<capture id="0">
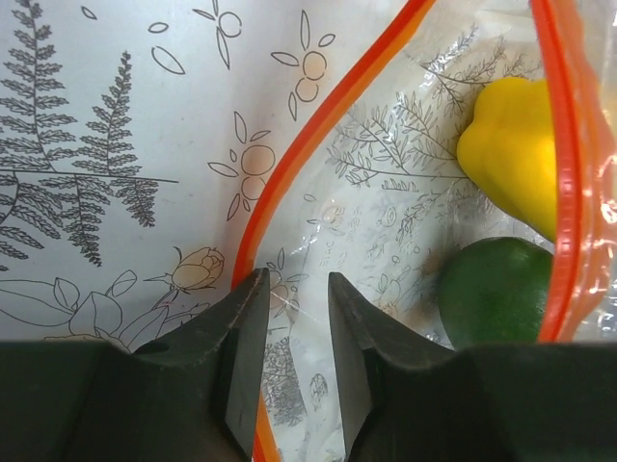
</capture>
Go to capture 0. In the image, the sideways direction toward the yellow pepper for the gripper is right.
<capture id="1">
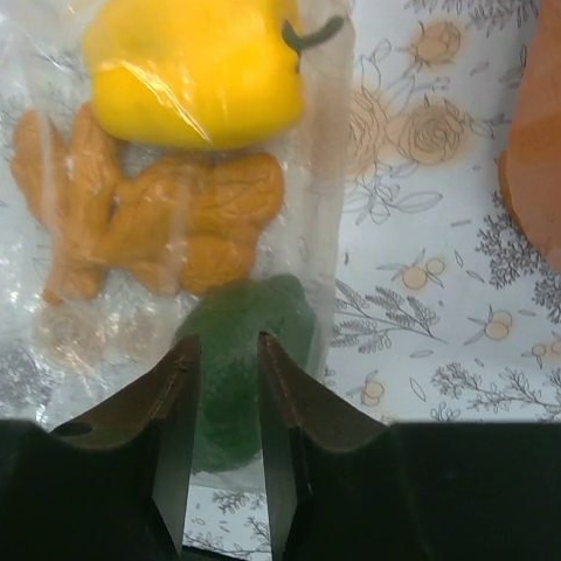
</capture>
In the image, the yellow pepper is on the left.
